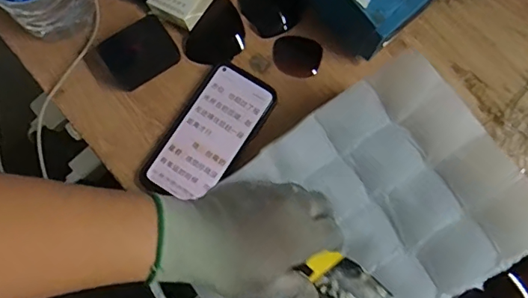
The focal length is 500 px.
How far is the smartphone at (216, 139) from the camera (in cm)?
53.9
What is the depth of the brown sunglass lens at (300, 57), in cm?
56.4
